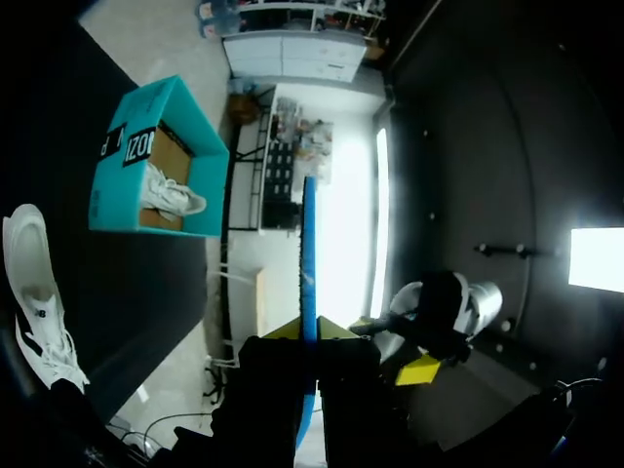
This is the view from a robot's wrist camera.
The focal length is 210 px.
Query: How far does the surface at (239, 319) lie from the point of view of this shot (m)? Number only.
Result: 3.157
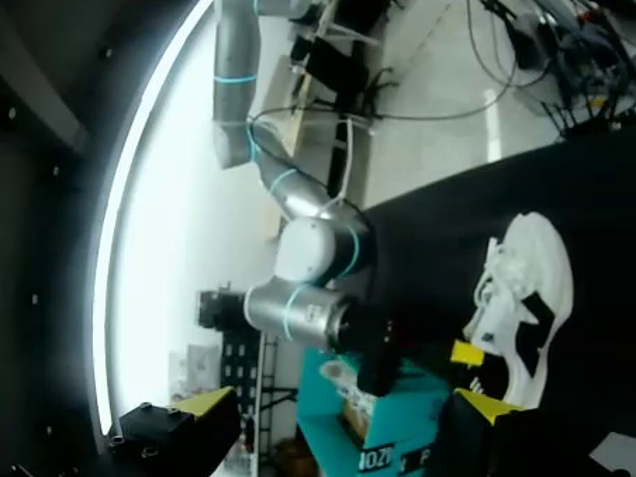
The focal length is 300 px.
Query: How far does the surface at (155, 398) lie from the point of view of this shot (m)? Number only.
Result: 2.703
